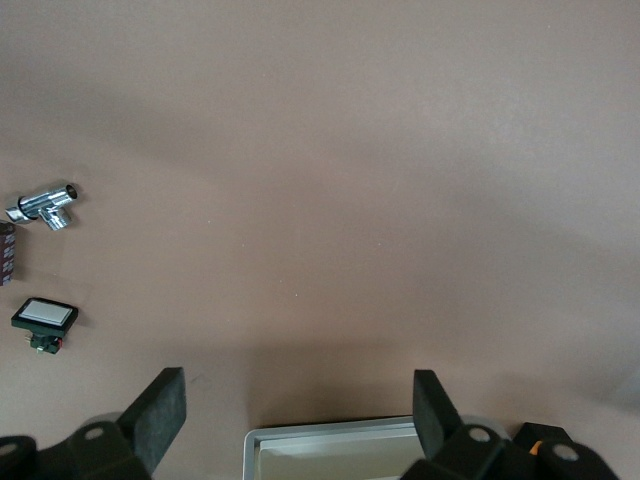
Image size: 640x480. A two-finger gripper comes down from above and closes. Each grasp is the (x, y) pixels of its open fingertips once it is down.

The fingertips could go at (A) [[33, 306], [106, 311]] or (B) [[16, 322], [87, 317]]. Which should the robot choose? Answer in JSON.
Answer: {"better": "B", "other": "finger_hits_object"}

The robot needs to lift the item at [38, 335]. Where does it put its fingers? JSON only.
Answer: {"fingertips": [[11, 307], [86, 313]]}

